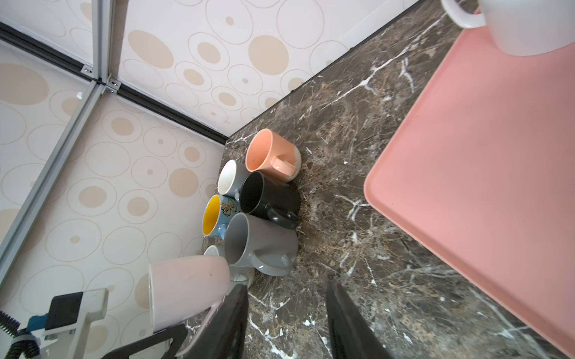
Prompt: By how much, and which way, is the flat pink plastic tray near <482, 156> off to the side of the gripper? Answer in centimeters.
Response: right: 21.5 cm

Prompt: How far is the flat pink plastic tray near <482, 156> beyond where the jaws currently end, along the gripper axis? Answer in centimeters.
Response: 14.1 cm

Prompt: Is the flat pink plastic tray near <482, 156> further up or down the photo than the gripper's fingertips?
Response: up

